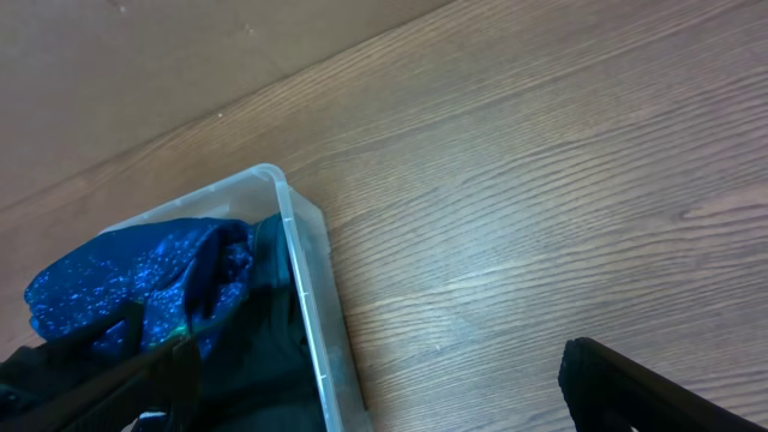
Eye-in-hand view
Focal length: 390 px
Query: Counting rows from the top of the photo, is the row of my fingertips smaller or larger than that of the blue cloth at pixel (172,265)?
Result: larger
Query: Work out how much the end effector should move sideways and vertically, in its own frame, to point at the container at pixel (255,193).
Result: 15.3 cm to the left; 10.0 cm down
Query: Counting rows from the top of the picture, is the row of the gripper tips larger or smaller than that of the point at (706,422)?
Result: smaller
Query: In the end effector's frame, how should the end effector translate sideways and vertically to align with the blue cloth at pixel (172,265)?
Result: 19.3 cm to the left; 12.0 cm down
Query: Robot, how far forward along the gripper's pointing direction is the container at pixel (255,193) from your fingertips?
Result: around 36.3 cm
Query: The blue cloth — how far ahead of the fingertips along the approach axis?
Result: around 23.1 cm
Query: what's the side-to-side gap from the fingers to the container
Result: 15.3 cm to the left
